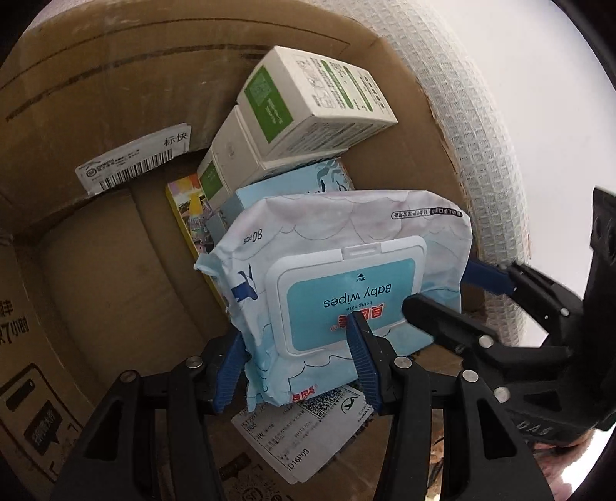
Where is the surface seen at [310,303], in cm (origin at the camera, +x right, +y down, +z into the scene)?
(0.3, 2.3, 11.5)

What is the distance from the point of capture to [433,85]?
13.5cm

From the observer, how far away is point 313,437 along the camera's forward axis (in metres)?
0.133

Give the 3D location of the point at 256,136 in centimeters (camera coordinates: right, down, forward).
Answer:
(-3.0, -7.4, 12.9)

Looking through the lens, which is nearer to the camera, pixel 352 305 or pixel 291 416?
pixel 352 305

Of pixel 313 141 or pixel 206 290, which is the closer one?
pixel 313 141

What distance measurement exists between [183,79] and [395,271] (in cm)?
16.1

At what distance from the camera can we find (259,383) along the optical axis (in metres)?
0.111

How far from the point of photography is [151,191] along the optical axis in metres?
0.193

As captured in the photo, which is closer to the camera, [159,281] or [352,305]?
[352,305]

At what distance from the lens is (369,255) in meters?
0.118

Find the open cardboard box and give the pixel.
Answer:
(115, 96)

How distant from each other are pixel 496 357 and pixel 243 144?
187mm

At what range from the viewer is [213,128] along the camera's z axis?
15.3 centimetres

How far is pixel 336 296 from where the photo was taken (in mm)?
118

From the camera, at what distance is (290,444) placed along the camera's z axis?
0.130 m

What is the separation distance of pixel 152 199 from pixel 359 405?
258 millimetres

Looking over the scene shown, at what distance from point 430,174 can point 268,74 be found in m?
0.147
